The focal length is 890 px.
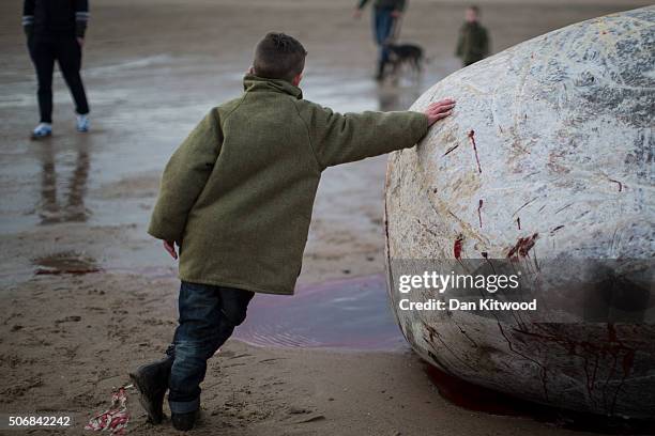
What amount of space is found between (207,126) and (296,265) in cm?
63

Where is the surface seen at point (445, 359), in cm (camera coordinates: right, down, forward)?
(49, 58, 367)

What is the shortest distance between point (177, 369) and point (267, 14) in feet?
69.1

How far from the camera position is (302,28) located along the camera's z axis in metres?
20.8

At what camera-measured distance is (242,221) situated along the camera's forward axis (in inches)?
132

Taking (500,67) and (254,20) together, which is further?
(254,20)

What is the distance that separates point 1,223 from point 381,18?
34.5 ft

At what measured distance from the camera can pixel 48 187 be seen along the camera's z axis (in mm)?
7250

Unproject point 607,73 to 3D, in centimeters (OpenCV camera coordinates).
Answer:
(105, -55, 336)

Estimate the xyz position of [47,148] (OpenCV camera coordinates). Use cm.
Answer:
(-274, -69, 875)

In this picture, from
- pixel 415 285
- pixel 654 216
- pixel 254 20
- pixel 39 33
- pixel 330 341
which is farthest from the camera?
pixel 254 20

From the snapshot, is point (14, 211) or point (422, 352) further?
point (14, 211)

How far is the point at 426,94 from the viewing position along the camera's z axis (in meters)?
4.00

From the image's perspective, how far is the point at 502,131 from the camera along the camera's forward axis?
3.41 m

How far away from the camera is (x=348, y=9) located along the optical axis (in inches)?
1056

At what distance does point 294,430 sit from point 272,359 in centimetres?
74

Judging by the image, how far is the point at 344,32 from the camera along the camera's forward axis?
20.8m

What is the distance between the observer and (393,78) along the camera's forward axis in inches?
579

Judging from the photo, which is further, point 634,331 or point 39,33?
point 39,33

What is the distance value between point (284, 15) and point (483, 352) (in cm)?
2093

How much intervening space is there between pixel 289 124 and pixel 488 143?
2.50ft

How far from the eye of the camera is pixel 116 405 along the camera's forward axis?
144 inches

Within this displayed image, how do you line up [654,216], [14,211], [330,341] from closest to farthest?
[654,216] → [330,341] → [14,211]
